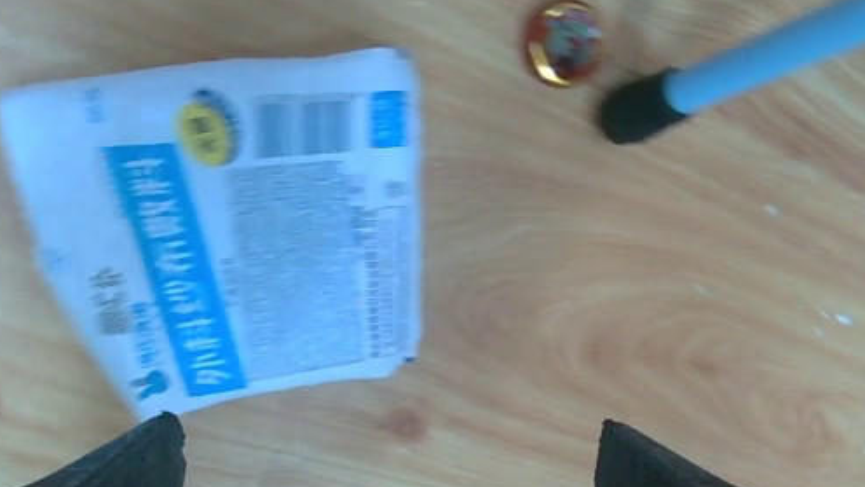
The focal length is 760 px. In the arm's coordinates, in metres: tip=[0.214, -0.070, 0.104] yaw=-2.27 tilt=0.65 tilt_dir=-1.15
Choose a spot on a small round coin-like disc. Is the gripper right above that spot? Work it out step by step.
Small round coin-like disc: at (560, 37)
Where the gripper would land: (299, 326)
Offset right in the picture: about 0.083 m
Offset up in the picture: about 0.083 m
Picture right, in the arm's axes = (cos(yaw), sin(yaw)) = (cos(-2.27), sin(-2.27)) = (-0.644, -0.765)
Picture up, in the arm's axes = (-sin(yaw), cos(yaw)) = (0.765, -0.644)
Move = offset right * picture right + offset up * picture up = 0.083 * (-0.644, -0.765) + 0.083 * (0.765, -0.644) = (0.010, -0.117) m
New position = tip + move = (0.214, -0.070) + (0.010, -0.117) = (0.224, -0.187) m
Distance to move = sqrt(0.010^2 + (-0.117)^2) = 0.117 m
Lined up (within 0.02 m)? 0.117 >= 0.02, so no
